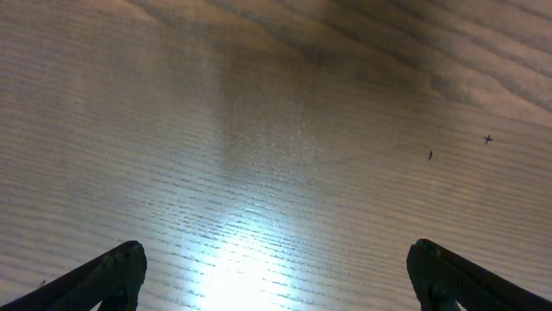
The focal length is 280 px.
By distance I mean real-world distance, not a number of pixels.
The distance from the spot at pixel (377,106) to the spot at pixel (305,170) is 59 mm.
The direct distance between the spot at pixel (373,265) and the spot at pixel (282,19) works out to 167 mm.
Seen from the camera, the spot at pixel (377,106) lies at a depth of 172 mm.
